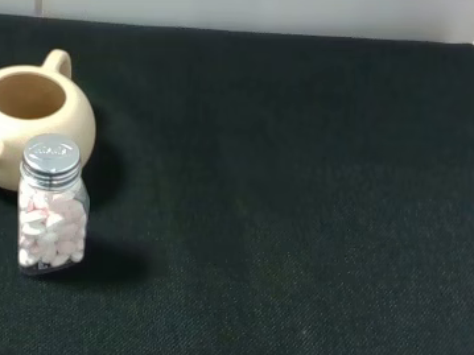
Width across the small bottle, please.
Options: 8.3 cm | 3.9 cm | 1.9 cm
3.9 cm

